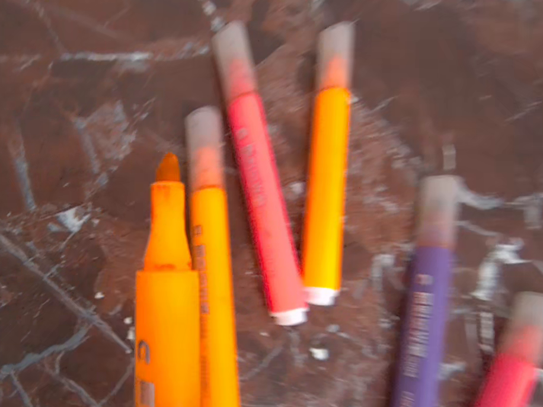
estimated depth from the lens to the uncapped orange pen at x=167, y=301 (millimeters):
84
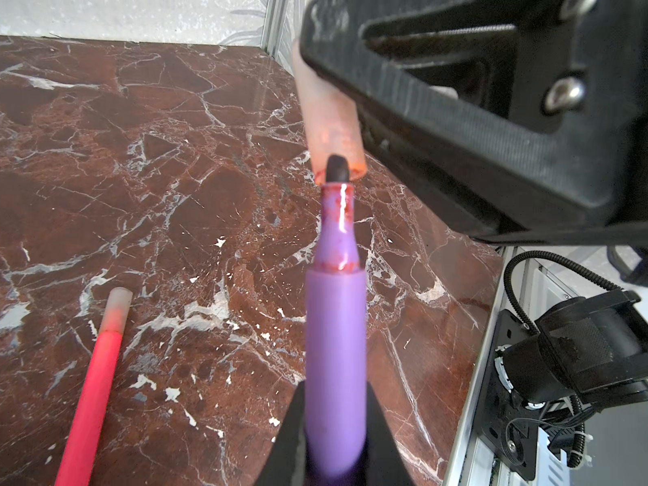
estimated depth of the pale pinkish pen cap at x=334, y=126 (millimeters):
72
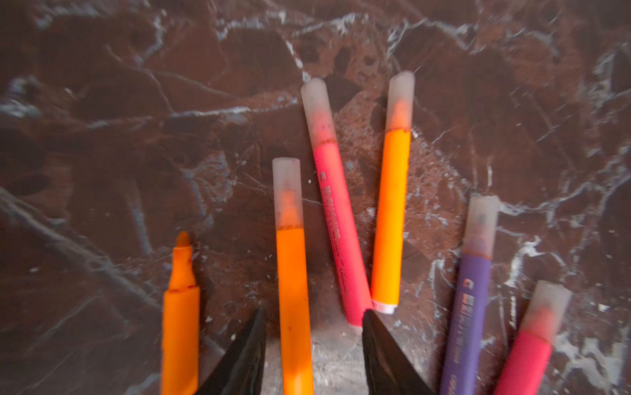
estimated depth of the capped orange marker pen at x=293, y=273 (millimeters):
112
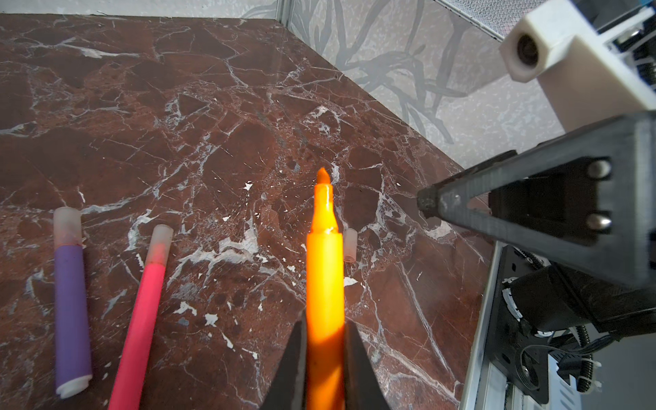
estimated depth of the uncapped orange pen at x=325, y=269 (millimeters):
89
